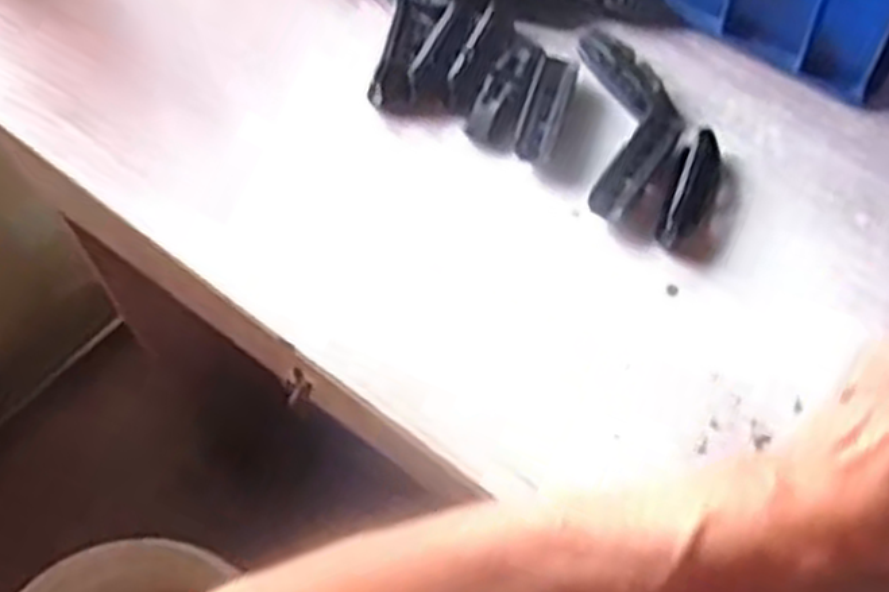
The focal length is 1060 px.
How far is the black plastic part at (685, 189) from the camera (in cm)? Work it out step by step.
Edges: (709, 127), (672, 252)
Physical span ~ 6.7 cm
Span in pixels = sqrt((709 - 672)**2 + (252 - 127)**2) = 130 px
Depth = focal length * physical span / span in pixels = 1060 * 6.7 / 130 = 54.6 cm
